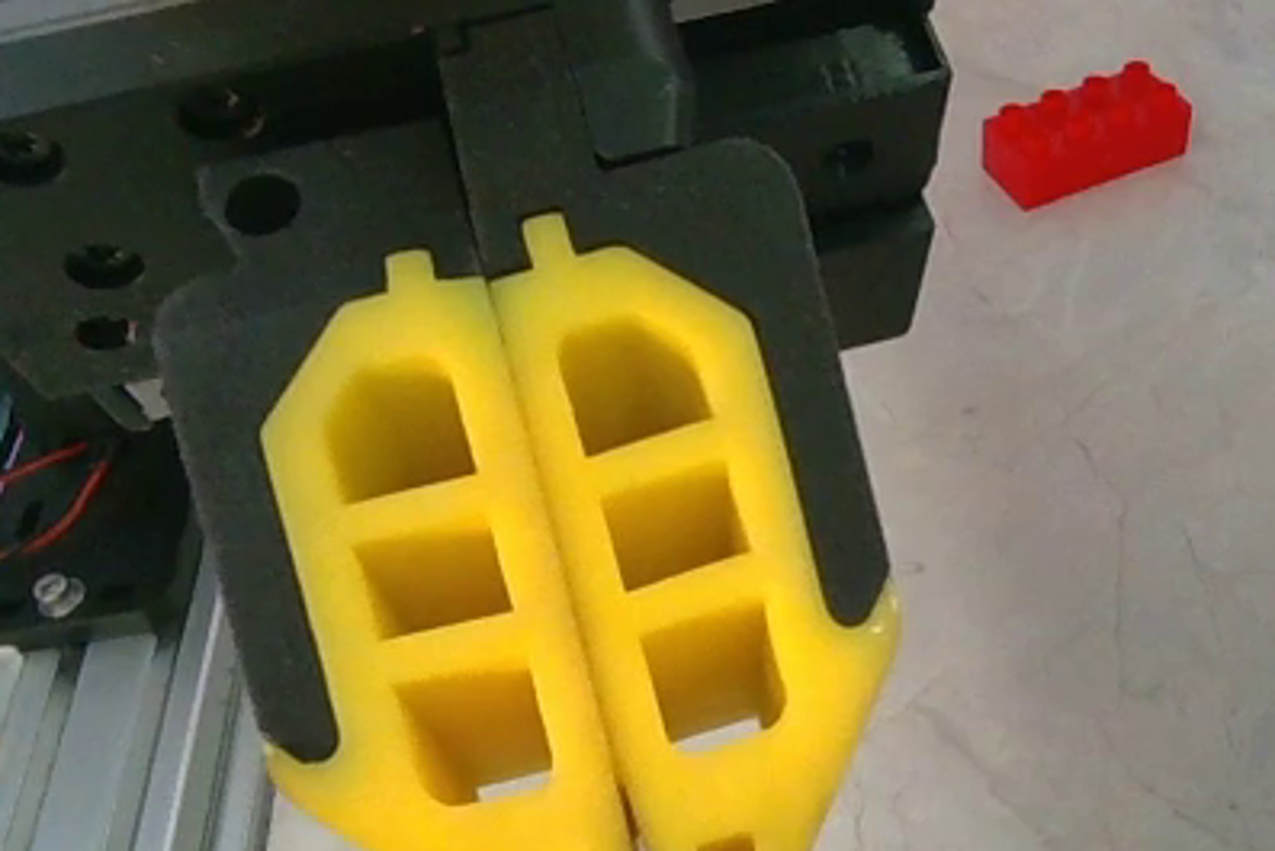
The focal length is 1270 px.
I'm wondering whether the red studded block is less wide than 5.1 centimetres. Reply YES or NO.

YES

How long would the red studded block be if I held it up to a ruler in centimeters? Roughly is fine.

7 centimetres

